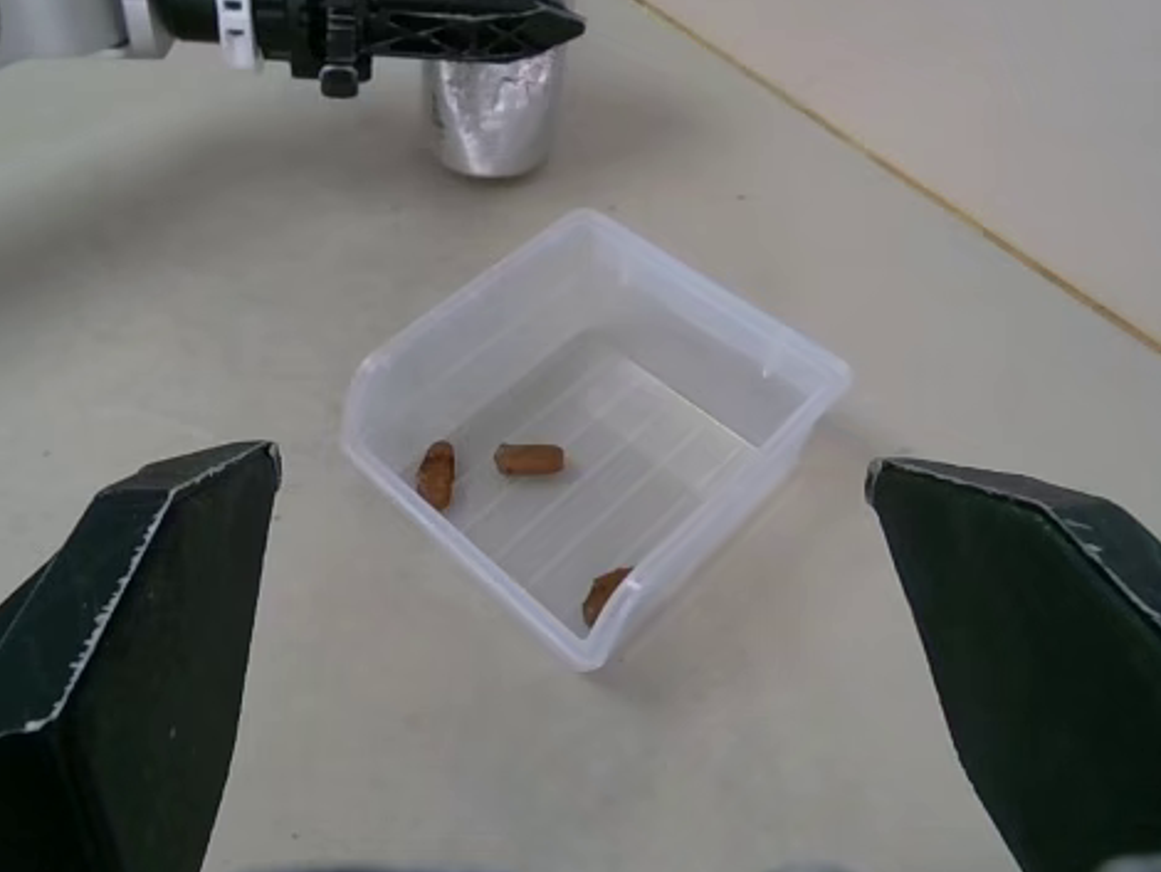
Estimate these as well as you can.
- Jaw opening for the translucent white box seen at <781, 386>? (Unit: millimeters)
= 105
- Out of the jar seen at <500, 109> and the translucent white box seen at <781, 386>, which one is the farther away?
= jar
